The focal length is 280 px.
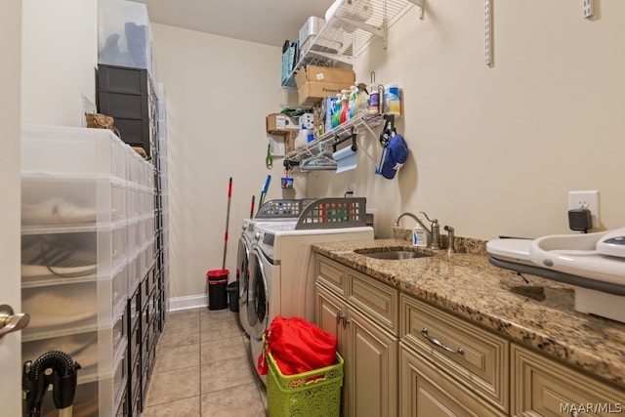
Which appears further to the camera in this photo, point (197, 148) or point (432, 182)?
point (197, 148)

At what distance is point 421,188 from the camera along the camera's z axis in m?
1.69

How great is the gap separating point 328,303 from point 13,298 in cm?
117

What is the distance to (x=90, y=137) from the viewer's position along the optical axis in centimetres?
99

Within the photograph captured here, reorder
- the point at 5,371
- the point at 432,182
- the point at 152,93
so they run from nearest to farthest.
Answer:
the point at 5,371
the point at 432,182
the point at 152,93

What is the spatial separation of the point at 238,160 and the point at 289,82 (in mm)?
1070

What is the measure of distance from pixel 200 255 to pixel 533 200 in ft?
10.1

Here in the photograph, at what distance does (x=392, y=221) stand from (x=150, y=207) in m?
1.73

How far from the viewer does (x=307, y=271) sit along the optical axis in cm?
166

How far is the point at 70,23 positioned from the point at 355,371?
95.1 inches

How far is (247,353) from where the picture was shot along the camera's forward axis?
87.5 inches

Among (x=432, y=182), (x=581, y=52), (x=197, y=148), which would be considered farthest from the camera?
(x=197, y=148)

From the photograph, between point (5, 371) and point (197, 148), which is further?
point (197, 148)

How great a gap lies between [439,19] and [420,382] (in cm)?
174

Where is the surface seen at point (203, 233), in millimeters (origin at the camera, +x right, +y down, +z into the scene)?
(-1255, 293, 3252)

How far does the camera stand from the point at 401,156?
175 centimetres

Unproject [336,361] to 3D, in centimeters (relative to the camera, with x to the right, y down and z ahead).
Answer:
(11, 72, 133)

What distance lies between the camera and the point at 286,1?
2.63 m

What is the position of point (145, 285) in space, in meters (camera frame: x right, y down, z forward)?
(-1.03, 0.47, 1.73)

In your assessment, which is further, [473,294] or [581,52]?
[581,52]

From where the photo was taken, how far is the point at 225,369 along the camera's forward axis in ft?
6.55

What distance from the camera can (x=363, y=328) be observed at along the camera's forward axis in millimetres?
1163

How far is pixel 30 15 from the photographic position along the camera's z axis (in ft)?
4.00
